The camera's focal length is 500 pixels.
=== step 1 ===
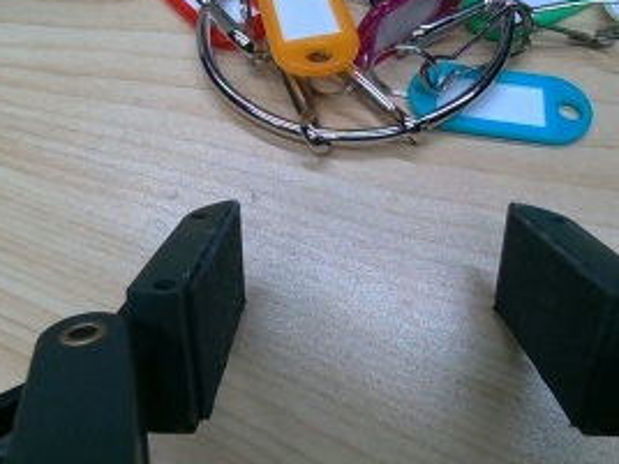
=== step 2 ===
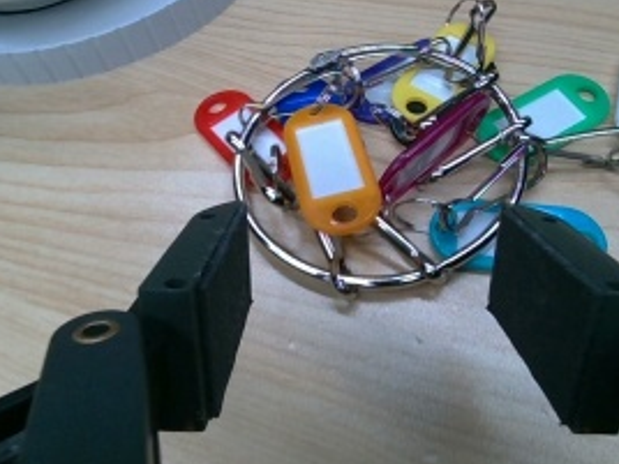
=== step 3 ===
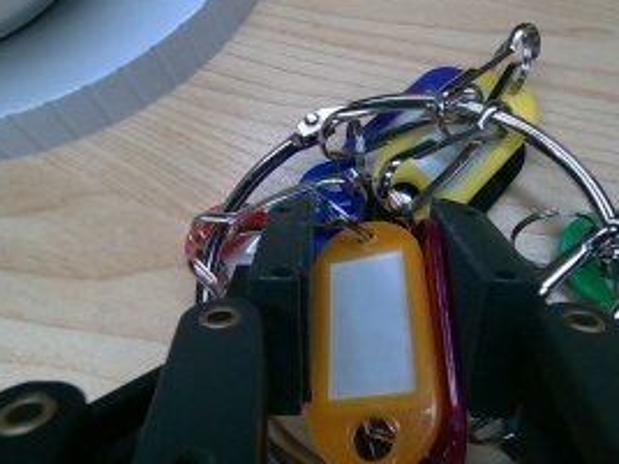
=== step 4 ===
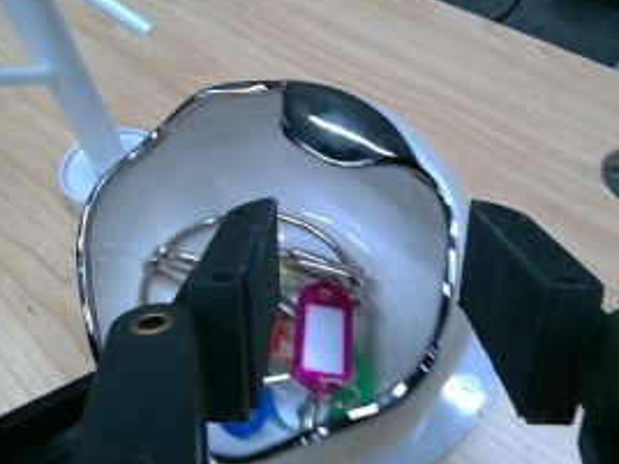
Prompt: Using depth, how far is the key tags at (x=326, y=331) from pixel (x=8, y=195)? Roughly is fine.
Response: 9in

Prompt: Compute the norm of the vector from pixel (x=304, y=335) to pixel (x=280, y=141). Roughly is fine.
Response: 3in

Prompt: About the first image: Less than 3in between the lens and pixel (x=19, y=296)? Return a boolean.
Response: false

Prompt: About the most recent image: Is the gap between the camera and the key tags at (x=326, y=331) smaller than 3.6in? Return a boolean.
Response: false

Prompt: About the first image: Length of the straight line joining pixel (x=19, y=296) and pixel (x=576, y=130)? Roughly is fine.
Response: 5in

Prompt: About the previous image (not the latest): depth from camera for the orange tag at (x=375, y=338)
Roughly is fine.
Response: 3in

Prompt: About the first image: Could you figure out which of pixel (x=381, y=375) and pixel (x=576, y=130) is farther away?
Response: pixel (x=576, y=130)

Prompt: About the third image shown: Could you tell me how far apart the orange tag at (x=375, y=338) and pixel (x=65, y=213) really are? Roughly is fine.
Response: 4in

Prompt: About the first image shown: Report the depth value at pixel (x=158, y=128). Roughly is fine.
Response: 5in

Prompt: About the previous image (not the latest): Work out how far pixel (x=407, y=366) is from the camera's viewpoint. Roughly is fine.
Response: 3in

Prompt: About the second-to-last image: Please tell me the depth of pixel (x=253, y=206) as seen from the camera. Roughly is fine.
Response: 5in

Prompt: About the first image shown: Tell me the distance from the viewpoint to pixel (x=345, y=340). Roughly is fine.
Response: 4in

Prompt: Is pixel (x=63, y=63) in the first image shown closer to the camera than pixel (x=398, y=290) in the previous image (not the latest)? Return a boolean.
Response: false

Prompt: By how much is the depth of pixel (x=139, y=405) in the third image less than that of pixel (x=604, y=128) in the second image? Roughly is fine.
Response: 3in

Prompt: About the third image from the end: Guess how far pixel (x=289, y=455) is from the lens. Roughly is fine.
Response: 5in

